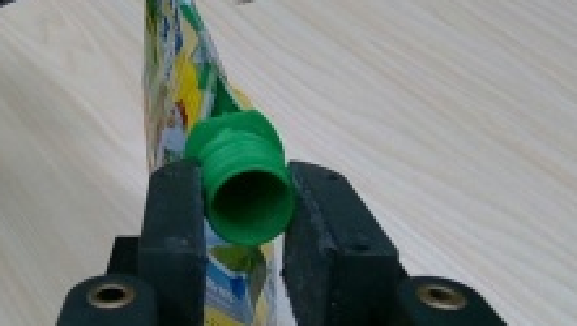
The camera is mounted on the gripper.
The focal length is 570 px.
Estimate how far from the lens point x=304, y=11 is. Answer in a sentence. From the viewpoint of this photo, point x=304, y=11 is 43.6 centimeters away.
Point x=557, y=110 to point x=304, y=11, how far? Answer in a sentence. The straight-line distance between point x=557, y=110 and point x=304, y=11 is 18.3 centimeters.
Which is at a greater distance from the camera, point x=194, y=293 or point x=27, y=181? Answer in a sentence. Looking at point x=194, y=293 and point x=27, y=181, the one further back is point x=27, y=181.
